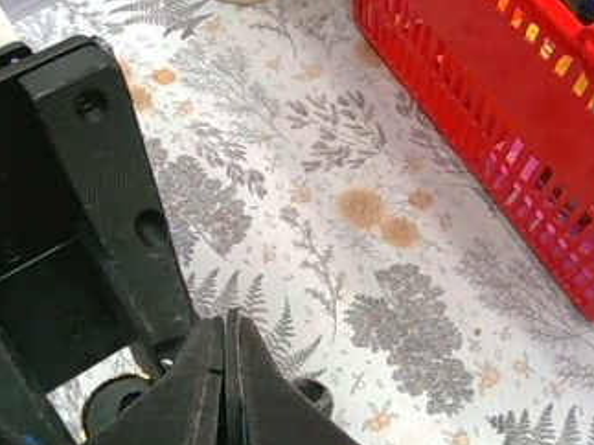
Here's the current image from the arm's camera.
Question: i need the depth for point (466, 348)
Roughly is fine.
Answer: I'd say 59 centimeters.

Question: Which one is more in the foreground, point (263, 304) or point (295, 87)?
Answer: The nearer one is point (263, 304).

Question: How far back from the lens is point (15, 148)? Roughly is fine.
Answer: 17 centimeters, roughly.

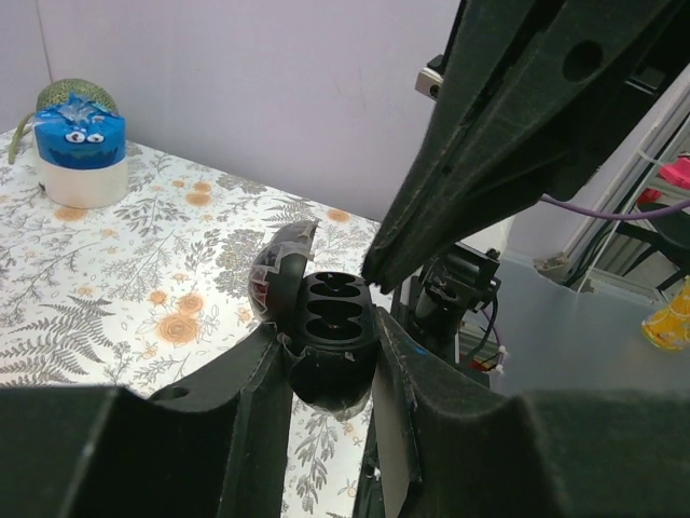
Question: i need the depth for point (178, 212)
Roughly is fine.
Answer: I'd say 65 centimeters.

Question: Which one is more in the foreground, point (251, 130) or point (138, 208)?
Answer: The nearer one is point (138, 208).

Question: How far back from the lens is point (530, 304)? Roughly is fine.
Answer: 69 centimeters, roughly.

